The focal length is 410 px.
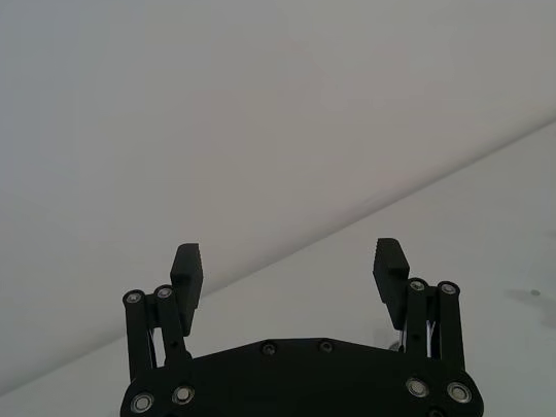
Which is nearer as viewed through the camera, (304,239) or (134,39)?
(134,39)

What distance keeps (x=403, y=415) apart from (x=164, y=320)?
7.8cm

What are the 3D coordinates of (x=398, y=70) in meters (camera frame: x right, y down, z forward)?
(0.128, -0.146, 0.427)

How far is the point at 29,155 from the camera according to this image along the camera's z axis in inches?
11.23

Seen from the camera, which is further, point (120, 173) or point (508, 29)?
point (508, 29)

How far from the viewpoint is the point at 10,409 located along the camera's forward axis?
0.938 ft

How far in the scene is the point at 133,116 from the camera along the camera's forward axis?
12.20 inches

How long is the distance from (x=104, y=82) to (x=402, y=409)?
28.7 centimetres

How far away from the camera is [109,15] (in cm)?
27.6

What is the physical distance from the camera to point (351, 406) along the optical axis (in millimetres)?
90

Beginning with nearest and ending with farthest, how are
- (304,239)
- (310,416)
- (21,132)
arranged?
(310,416) < (21,132) < (304,239)

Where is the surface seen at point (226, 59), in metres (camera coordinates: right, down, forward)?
(-0.043, -0.122, 0.330)

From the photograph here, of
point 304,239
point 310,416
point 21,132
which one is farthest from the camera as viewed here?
point 304,239

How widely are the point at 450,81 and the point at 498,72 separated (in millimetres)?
80

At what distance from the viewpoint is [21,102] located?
0.27 m

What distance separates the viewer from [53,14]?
0.26m

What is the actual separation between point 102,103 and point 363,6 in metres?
0.25

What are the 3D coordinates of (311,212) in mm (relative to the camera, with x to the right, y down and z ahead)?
(36, 5, 443)

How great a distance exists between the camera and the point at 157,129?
32.3 cm

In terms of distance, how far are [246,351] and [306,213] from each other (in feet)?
1.11

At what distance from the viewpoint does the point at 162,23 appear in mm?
294

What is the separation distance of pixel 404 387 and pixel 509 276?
0.28m

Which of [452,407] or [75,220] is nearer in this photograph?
[452,407]
